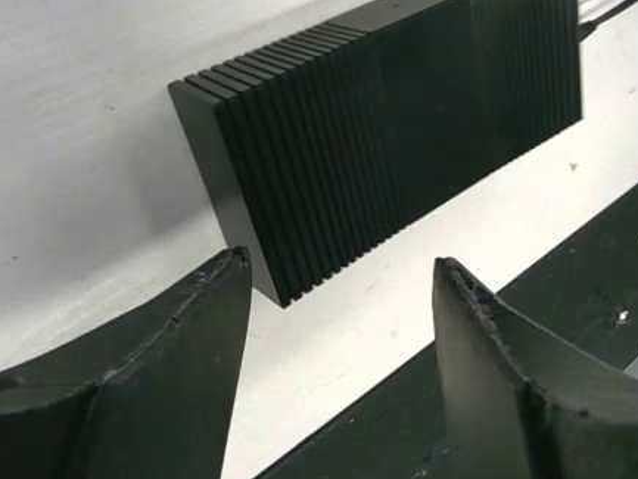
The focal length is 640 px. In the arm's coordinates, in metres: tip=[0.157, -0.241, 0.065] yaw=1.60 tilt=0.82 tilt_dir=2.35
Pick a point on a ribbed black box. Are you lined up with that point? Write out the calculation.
Ribbed black box: at (361, 118)
Spot straight below the gripper: (271, 224)
Error right in the picture ~ 0.031 m
Error up in the picture ~ 0.024 m
Picture right, in the arm's axes = (cos(yaw), sin(yaw)) = (cos(1.60), sin(1.60)) = (-0.029, 1.000)
Picture up, in the arm's axes = (-sin(yaw), cos(yaw)) = (-1.000, -0.029)
Move = error right * picture right + error up * picture up = 0.031 * (-0.029, 1.000) + 0.024 * (-1.000, -0.029) = (-0.025, 0.030) m
New position = tip + move = (0.157, -0.241) + (-0.025, 0.030) = (0.132, -0.211) m
Length of the move = sqrt((-0.025)**2 + 0.030**2) = 0.039 m
Lined up (within 0.02 m)? 0.039 >= 0.02, so no
